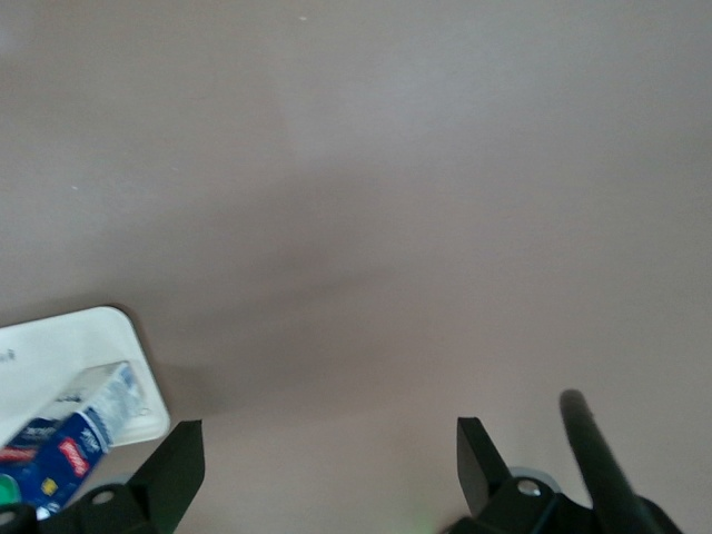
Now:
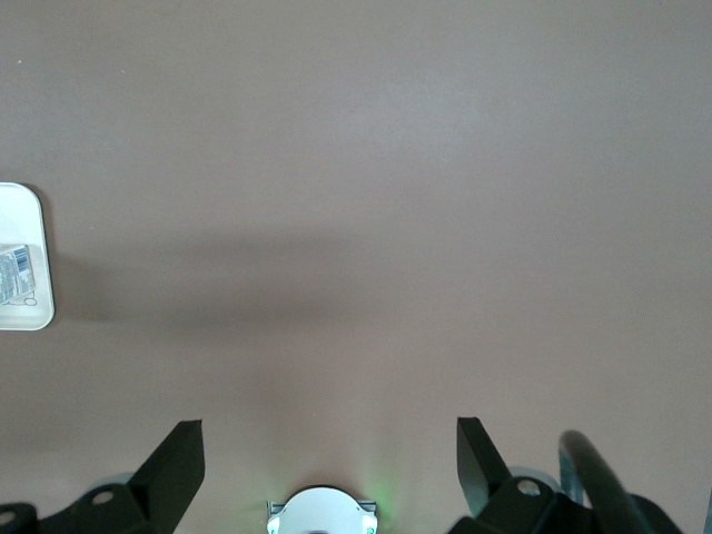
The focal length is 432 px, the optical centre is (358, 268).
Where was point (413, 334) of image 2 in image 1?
[532, 355]
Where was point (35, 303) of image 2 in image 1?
[149, 411]
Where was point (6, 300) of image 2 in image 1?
[124, 419]
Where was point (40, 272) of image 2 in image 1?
[146, 382]
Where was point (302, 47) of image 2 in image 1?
[350, 91]
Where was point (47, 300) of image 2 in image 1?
[159, 407]
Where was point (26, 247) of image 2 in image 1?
[127, 364]
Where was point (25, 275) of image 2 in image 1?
[134, 391]
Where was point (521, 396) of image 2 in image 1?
[662, 390]
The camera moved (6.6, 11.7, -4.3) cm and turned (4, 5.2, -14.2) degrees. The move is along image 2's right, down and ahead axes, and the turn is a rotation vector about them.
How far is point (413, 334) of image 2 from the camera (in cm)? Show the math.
Same point in image 1: (532, 355)
Lens distortion: small
Corrected for the turn = (532, 355) rotated by (-4, -5.2, 14.2) degrees = (461, 419)
Disparity in y = 419 - 334 = 85 px
Pixels from centre = 419 - 268 = 151 px
Depth = (focal length · move down - pixels from centre · move ahead) / disparity = (432 · 11.7 - 151 · (-4.3)) / 85 = (5054.4 - (-649.3)) / 85 = 5703.7 / 85 = 67.1 cm
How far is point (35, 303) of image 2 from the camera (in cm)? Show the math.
Same point in image 1: (149, 411)
Lens distortion: small
Corrected for the turn = (149, 411) rotated by (-4, -5.2, 14.2) degrees = (58, 388)
Disparity in y = 388 - 303 = 85 px
Pixels from centre = 388 - 268 = 120 px
Depth = (focal length · move down - pixels from centre · move ahead) / disparity = (432 · 11.7 - 120 · (-4.3)) / 85 = (5054.4 - (-516)) / 85 = 5570.4 / 85 = 65.5 cm
